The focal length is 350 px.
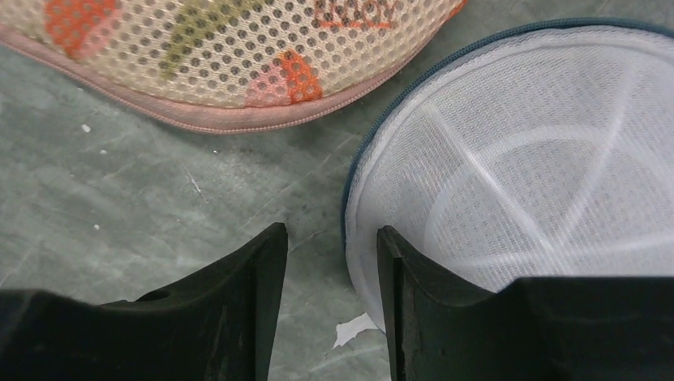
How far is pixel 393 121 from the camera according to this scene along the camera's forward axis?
13.6 cm

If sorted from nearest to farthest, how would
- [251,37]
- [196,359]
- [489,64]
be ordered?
[196,359] < [251,37] < [489,64]

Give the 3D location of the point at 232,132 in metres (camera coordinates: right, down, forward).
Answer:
(-0.031, -0.017, 0.105)

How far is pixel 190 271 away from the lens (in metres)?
0.167

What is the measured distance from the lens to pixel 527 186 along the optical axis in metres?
0.137

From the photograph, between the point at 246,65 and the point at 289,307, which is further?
the point at 289,307

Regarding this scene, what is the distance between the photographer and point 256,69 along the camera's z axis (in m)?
0.093

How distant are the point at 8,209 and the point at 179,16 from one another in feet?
0.450

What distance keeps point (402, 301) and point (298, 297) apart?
0.298ft

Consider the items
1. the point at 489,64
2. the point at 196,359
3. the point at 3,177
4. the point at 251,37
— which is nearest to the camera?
the point at 196,359

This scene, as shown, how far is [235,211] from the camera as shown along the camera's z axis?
0.156 meters

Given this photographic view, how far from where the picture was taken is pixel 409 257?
0.333 ft

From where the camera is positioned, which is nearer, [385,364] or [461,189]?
[461,189]

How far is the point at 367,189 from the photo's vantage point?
5.69 inches

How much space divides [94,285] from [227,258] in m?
0.111

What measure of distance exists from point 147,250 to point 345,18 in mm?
136

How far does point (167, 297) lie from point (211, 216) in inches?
3.41

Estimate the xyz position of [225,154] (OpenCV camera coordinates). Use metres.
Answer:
(-0.046, -0.015, 0.148)

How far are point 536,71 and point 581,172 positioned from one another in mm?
43

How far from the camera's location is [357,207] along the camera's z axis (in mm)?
147

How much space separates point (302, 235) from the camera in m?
0.160

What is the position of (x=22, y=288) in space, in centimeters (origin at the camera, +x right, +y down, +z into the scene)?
(-15.1, 4.7, 17.1)
